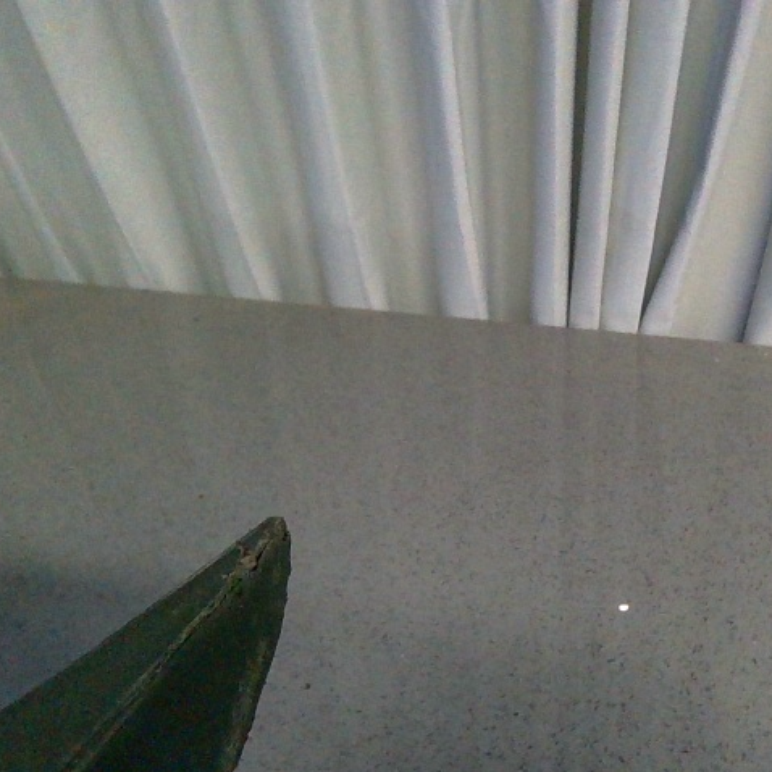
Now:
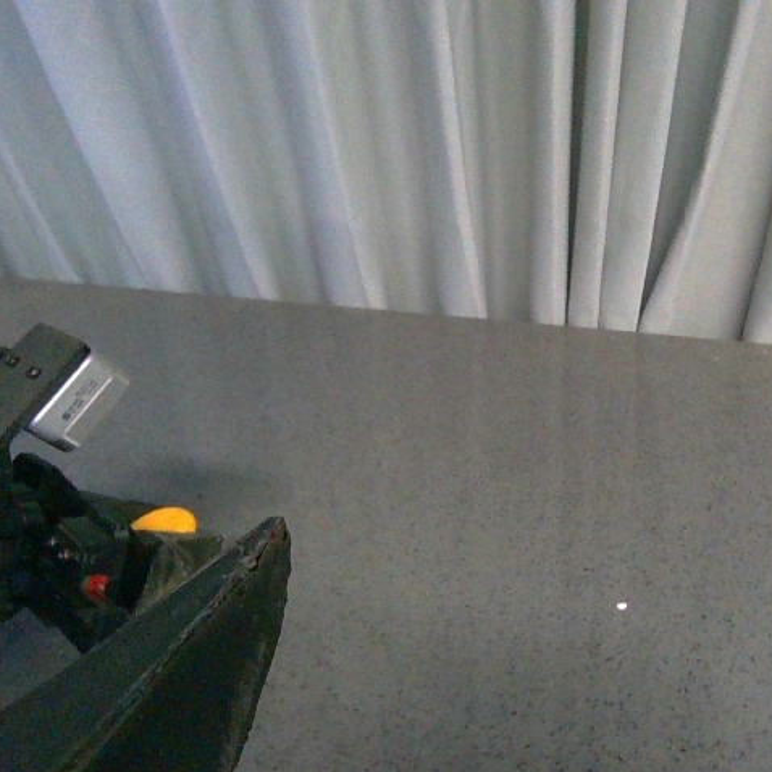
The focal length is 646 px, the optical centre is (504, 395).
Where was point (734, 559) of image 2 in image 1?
[735, 561]
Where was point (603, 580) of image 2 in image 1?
[604, 582]
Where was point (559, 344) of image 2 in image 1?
[560, 346]
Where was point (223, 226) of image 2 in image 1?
[224, 227]
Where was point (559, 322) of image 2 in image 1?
[560, 323]
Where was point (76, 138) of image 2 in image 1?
[78, 138]
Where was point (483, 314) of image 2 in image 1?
[484, 315]
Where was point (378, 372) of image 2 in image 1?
[379, 373]
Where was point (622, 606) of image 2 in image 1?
[624, 607]
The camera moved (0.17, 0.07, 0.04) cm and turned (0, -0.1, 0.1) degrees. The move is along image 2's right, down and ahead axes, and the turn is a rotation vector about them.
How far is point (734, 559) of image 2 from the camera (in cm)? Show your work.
In image 1: (735, 561)
Lens distortion: small
Corrected for the turn = (735, 561) rotated by (0, 0.1, -0.1) degrees = (737, 561)
Disparity in x = 737 - 734 = 3 px, too small to triangulate
Depth by eye ~ 39.6 cm
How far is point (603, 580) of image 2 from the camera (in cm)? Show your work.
In image 1: (604, 582)
Lens distortion: small
Corrected for the turn = (604, 582) rotated by (0, 0.1, -0.1) degrees = (605, 582)
Disparity in x = 605 - 603 = 2 px, too small to triangulate
Depth by eye ~ 38.5 cm
